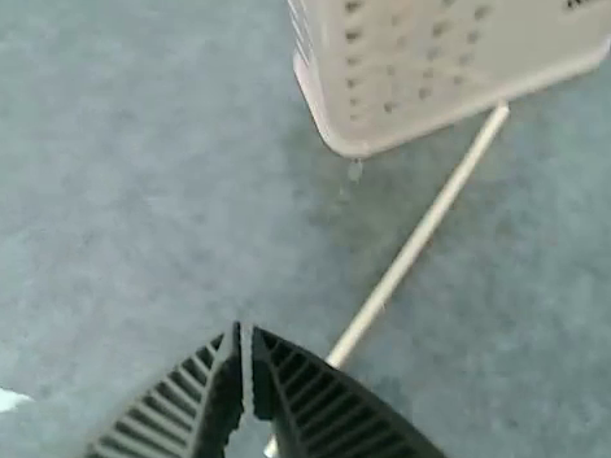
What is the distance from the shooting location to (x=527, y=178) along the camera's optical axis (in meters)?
0.276

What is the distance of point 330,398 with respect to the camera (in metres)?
0.104

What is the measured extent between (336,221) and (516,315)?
0.091 meters

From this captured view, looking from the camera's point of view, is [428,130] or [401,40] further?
[428,130]

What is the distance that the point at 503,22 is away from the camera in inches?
8.69

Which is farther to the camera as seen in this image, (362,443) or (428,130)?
(428,130)

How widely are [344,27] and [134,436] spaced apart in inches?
5.68

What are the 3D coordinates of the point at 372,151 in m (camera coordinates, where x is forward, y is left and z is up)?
(0.288, -0.033, 0.038)

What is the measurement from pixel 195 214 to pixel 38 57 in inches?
5.34

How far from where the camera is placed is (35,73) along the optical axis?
32.5 cm

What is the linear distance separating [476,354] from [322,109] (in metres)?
0.130

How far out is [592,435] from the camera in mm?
242

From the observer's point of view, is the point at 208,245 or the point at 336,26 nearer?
the point at 336,26

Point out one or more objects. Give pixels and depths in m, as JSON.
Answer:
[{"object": "basket", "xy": [445, 38], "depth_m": 0.216}, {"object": "loose chopstick", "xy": [417, 239], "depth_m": 0.271}]

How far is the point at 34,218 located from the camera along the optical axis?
299mm

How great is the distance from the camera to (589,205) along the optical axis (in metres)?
0.270

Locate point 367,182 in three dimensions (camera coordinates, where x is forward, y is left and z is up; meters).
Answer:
(0.284, -0.030, 0.022)

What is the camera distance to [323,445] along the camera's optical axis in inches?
3.64
